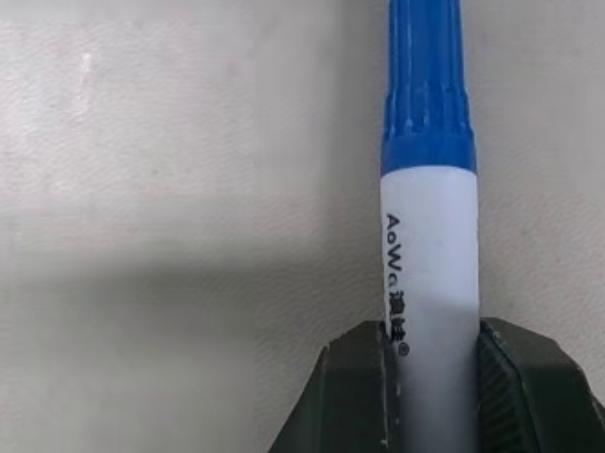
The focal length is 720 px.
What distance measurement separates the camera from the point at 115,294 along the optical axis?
0.11m

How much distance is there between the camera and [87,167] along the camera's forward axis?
0.12 meters

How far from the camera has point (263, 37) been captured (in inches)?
4.61

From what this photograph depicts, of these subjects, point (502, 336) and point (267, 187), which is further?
point (267, 187)

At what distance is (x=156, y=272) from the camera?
11.0 cm

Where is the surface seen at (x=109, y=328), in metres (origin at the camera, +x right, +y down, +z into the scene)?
(-0.028, 0.015, 0.109)

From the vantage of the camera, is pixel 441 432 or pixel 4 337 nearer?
pixel 441 432

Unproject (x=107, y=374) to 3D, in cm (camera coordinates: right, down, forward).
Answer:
(-2.9, 2.2, 10.7)

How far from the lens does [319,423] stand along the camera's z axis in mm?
69

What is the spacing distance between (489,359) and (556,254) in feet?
0.10

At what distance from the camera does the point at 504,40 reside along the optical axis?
0.11m

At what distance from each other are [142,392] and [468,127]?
61 mm

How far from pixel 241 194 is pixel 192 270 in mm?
14

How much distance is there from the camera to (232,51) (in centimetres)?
11.7

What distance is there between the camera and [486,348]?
0.09 m

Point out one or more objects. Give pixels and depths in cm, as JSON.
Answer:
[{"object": "blue-capped marker", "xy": [426, 189], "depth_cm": 9.4}]

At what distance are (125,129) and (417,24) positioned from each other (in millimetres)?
47
